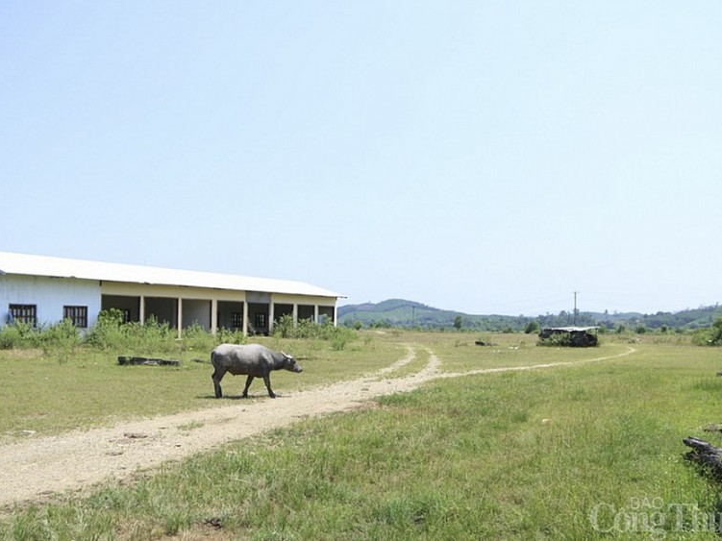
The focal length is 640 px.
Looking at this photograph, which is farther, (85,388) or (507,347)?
(507,347)

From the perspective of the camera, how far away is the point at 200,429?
11209 millimetres

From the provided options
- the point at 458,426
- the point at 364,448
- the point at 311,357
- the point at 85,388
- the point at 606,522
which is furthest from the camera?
the point at 311,357

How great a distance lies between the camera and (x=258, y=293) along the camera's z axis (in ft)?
161

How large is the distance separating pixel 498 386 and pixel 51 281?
2632 centimetres

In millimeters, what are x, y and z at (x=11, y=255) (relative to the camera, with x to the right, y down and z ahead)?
(-20617, -899, 37738)

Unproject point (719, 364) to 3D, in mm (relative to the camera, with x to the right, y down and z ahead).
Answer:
(15976, 4203, 28123)

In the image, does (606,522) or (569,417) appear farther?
(569,417)

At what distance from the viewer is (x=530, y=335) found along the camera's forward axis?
249 feet

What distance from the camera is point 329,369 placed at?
23.8 metres

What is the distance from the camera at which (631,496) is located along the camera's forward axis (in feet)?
22.1

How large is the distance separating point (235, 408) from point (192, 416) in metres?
1.34

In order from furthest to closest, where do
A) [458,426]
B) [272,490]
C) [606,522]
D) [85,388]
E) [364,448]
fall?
[85,388]
[458,426]
[364,448]
[272,490]
[606,522]

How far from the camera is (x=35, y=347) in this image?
29.4 meters

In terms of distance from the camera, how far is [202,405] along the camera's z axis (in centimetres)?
1423

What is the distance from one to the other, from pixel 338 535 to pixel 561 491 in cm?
258

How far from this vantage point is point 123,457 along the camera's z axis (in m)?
8.91

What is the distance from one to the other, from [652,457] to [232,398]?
1028cm

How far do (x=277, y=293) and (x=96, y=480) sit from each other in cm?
4252

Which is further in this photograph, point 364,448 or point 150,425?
point 150,425

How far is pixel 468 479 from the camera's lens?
25.0ft

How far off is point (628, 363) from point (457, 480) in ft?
79.3

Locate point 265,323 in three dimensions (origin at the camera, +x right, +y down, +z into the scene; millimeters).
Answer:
(-7929, 4418, 53106)
